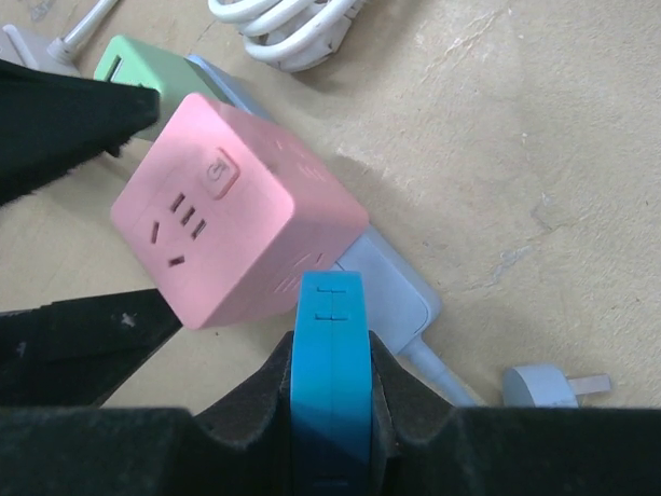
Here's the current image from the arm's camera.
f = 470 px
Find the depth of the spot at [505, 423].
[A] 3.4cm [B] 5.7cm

A

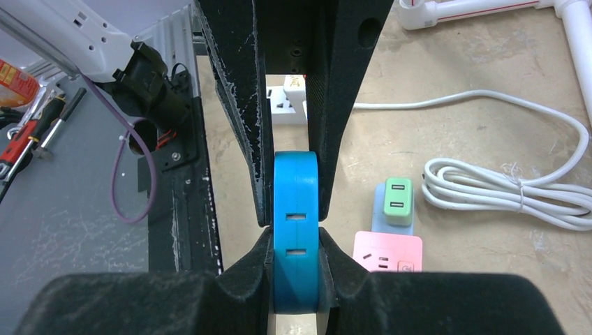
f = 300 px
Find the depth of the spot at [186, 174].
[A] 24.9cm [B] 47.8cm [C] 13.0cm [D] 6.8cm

B

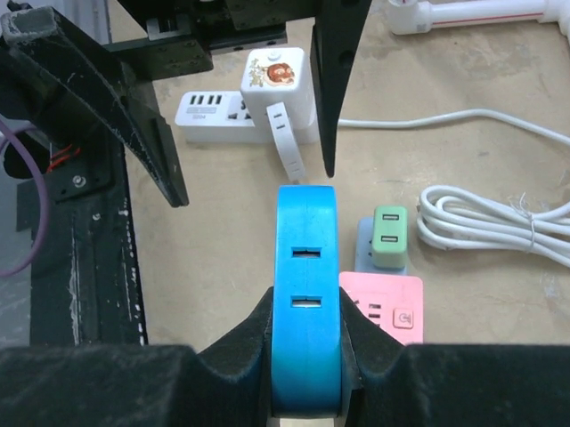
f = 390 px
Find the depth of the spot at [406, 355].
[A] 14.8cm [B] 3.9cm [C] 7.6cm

B

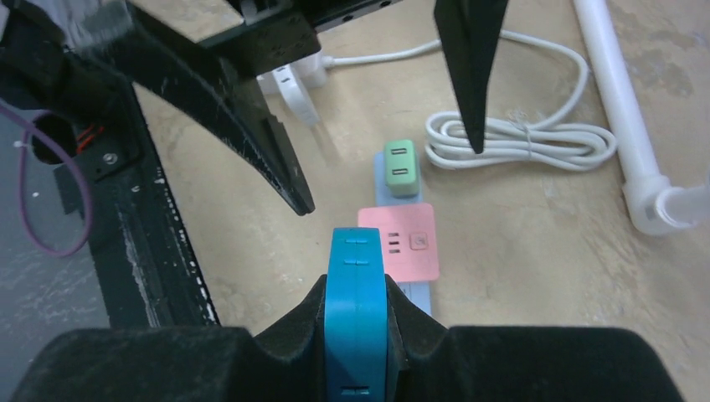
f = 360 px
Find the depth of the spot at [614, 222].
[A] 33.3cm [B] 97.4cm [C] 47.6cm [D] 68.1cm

A

